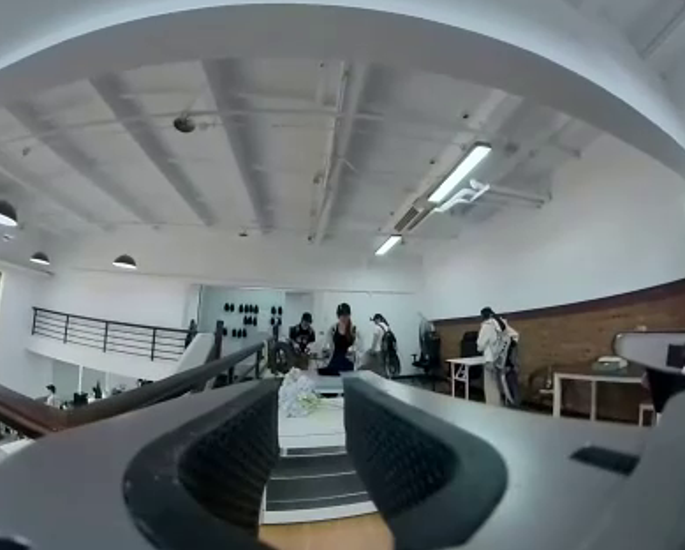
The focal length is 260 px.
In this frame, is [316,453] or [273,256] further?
[273,256]

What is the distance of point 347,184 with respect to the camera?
14.145 feet

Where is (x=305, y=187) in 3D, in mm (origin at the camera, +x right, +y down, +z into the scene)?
(-654, -1581, 4585)

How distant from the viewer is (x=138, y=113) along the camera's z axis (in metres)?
2.488

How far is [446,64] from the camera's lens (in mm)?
813

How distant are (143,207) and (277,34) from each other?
6.382 m

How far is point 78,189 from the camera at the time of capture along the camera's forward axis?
3.814 metres

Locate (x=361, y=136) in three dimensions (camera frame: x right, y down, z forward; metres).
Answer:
(0.282, -1.767, 3.138)

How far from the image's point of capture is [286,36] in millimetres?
677

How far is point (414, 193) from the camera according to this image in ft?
14.574

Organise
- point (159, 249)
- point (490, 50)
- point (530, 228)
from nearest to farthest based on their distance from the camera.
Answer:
point (490, 50) → point (530, 228) → point (159, 249)

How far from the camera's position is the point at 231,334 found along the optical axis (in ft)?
22.290

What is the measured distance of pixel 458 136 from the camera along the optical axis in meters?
2.967

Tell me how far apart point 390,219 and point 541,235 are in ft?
9.797

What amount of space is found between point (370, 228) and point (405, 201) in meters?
1.529

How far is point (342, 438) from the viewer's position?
0.601m

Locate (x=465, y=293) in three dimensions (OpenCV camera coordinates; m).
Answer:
(2.515, 0.402, 5.278)

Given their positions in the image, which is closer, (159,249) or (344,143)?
(344,143)

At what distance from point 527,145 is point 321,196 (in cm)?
314.5

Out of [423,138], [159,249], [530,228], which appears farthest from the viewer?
[159,249]

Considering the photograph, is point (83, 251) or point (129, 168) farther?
point (83, 251)

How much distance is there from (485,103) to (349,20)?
2.526 metres

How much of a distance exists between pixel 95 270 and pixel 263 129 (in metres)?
6.345
